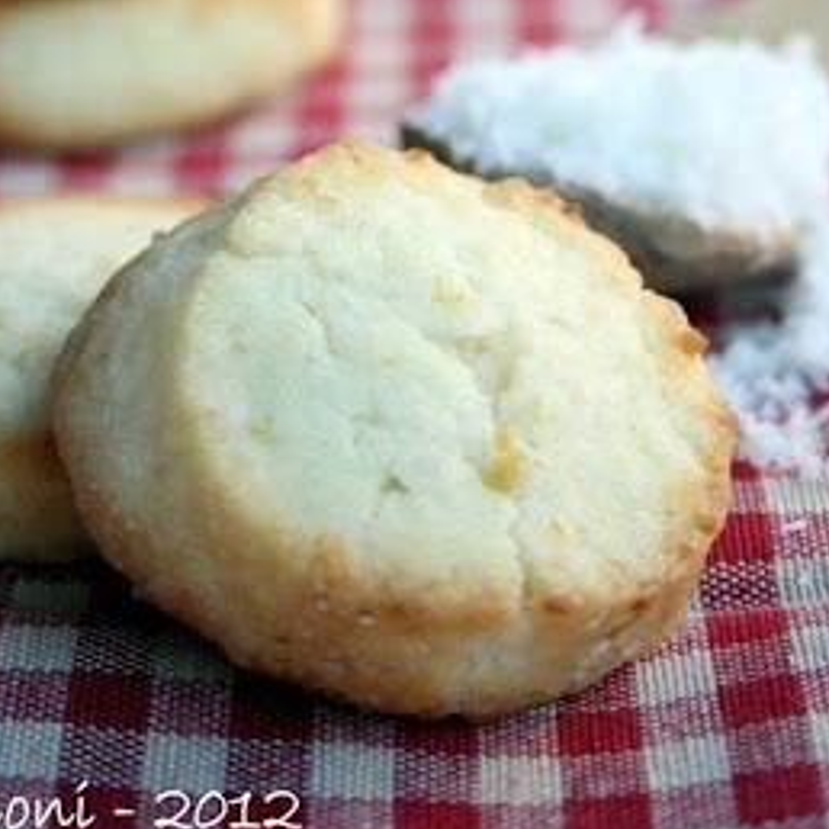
Of the shredded coconut located at (653, 123) and the round cookie located at (400, 438), which one is farther from the camera?

The farther one is the shredded coconut.

Does the round cookie located at (400, 438) measure less than 0.026 m from side to side?

No

What distance separates the shredded coconut located at (653, 123) from the round cookie located at (400, 438)? No need to be exact.

I'd say 0.06 m.

